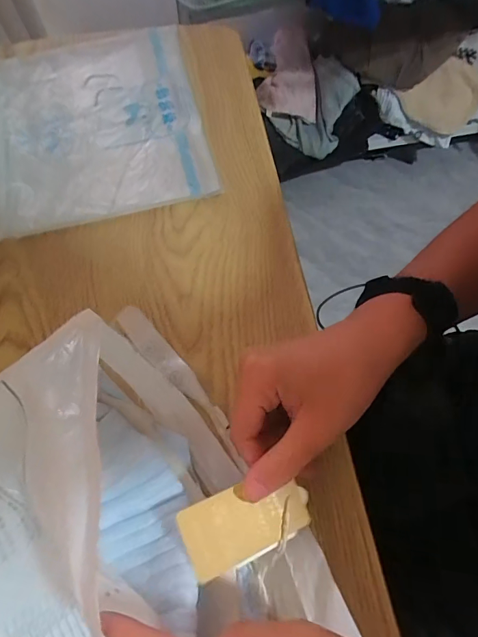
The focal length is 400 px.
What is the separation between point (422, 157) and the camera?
1.275 metres

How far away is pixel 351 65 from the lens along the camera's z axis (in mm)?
1105

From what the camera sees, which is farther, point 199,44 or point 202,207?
point 199,44

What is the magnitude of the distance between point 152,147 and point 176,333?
0.717 ft

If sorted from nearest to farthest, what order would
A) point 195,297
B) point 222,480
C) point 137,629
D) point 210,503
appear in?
1. point 137,629
2. point 210,503
3. point 222,480
4. point 195,297

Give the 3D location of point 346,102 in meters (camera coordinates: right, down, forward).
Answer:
(0.288, -0.581, 1.080)

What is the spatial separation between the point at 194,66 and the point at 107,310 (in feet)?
1.097

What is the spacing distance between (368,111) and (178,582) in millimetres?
1217

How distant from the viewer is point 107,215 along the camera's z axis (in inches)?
15.71

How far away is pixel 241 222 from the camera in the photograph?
0.396m

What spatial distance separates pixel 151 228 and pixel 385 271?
99.9cm

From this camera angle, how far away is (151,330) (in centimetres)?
34.2

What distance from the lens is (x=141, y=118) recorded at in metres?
0.452

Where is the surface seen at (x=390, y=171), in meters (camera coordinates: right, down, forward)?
(0.482, -0.468, 1.286)

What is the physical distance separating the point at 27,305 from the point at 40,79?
1.010 feet

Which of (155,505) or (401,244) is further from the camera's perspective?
(401,244)

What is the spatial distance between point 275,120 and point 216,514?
110.1cm

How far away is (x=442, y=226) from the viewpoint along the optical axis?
125.8 centimetres

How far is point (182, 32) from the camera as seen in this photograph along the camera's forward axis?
1.677ft

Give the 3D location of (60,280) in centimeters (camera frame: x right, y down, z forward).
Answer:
(-16.8, -3.5, 37.3)

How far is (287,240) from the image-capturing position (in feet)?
1.277

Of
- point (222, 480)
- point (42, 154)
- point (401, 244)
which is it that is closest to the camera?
point (222, 480)

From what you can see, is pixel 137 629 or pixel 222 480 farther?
pixel 222 480
